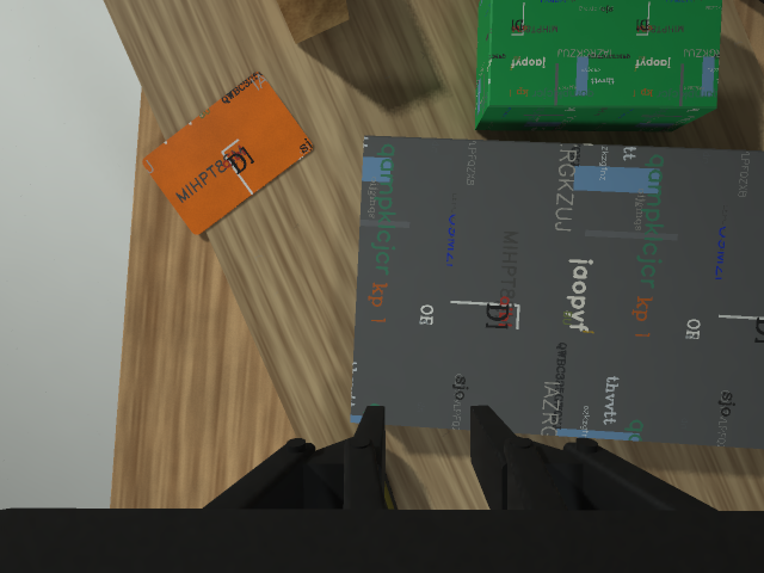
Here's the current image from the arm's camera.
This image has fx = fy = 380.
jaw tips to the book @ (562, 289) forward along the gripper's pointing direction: 8 centimetres
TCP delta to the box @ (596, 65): right by 8 centimetres, then up by 15 centimetres, then forward by 7 centimetres
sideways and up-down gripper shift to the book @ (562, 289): right by 7 centimetres, then up by 4 centimetres
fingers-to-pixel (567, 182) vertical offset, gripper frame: up by 10 centimetres
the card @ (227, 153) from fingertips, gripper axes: left by 11 centimetres, then up by 12 centimetres, then forward by 10 centimetres
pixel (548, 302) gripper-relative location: right by 7 centimetres, then up by 3 centimetres, then forward by 8 centimetres
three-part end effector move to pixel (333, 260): left by 5 centimetres, then up by 6 centimetres, then forward by 10 centimetres
